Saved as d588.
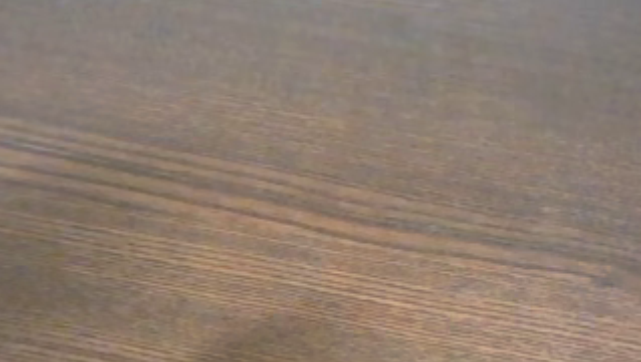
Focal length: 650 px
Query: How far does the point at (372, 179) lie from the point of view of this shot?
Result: 29 centimeters
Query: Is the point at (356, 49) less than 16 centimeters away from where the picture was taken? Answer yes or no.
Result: No
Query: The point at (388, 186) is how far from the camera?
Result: 29 centimeters
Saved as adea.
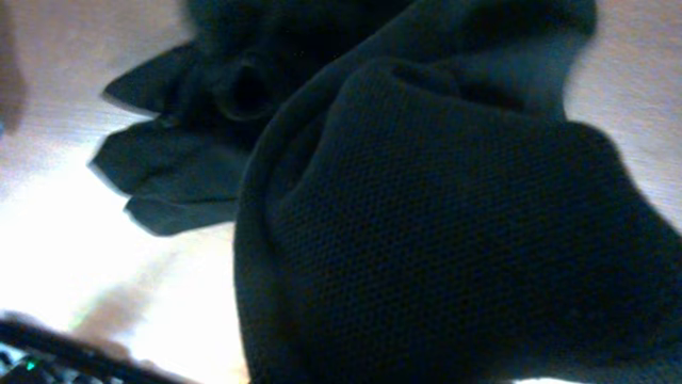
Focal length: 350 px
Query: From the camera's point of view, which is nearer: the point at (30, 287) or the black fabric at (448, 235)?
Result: The black fabric at (448, 235)
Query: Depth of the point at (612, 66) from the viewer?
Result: 20 centimeters
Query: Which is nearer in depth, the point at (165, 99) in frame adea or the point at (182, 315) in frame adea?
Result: The point at (165, 99) in frame adea
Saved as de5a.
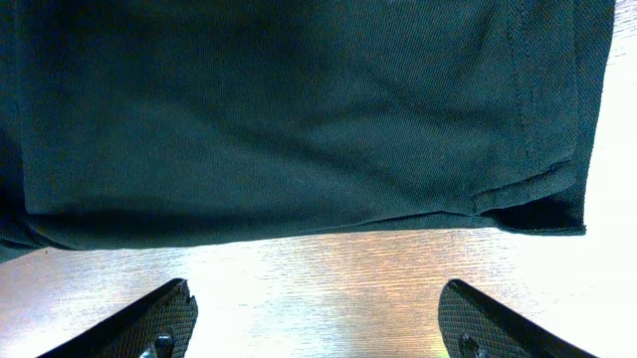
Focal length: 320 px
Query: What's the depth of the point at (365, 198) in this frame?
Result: 17 centimeters
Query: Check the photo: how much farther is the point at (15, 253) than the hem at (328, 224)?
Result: 6 centimeters
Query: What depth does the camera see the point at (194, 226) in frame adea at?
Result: 31 centimeters
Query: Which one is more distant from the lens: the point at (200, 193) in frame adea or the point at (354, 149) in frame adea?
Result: The point at (200, 193) in frame adea
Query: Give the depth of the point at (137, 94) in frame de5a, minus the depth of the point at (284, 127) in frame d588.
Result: -13 centimeters
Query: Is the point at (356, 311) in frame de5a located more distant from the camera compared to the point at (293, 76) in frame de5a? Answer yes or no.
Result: Yes
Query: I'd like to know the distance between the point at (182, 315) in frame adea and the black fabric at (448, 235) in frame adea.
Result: 40 centimeters
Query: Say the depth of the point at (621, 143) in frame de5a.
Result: 13 centimeters
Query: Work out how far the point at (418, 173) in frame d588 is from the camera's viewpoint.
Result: 29 centimeters
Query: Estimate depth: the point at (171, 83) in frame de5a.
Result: 17 centimeters
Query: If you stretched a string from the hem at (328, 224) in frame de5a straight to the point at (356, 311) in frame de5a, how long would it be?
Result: 8 centimeters
